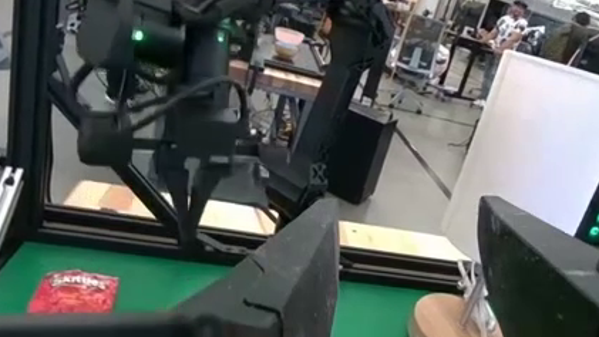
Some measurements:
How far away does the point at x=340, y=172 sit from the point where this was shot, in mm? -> Estimated at 2904 millimeters.
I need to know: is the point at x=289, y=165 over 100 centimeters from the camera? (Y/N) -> N
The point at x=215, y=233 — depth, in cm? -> Somewhere near 74.4 centimeters.
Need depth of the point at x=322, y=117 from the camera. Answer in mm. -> Roughly 653 millimeters.
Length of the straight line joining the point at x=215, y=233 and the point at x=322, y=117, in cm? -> It's about 25.3 centimeters.
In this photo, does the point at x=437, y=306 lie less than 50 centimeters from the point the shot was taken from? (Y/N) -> N
